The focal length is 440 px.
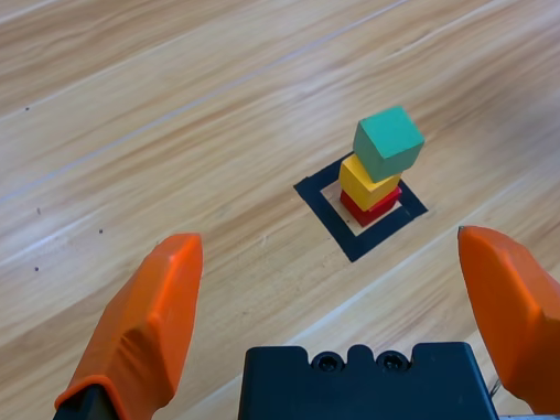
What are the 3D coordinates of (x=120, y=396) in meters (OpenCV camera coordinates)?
(-0.031, 0.037, 0.085)

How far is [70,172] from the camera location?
471mm

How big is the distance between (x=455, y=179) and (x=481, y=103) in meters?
0.12

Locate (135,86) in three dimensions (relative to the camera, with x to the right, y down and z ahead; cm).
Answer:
(-16.9, -14.5, 52.1)

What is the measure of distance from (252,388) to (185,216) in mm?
383

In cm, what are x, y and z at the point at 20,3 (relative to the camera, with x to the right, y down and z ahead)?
(-33.5, -26.7, 58.3)

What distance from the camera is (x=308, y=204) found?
0.45 m

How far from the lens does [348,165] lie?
1.241 feet

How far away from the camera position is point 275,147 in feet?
1.58

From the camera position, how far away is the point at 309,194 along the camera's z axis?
1.495 ft

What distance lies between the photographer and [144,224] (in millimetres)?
443

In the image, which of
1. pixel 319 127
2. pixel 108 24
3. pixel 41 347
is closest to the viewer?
pixel 41 347

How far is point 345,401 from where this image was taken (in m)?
0.07

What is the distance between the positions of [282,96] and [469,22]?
0.28 m

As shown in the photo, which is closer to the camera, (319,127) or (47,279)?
(47,279)

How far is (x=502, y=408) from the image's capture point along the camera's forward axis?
0.35 metres

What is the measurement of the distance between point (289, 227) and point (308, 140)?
108mm

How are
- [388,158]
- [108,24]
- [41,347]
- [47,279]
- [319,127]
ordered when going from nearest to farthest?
[388,158]
[41,347]
[47,279]
[319,127]
[108,24]

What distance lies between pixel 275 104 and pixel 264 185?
0.11 m

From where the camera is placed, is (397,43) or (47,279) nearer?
(47,279)

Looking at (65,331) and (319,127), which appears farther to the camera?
(319,127)

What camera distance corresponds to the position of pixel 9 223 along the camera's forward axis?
44.6 centimetres

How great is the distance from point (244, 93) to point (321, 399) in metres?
0.48
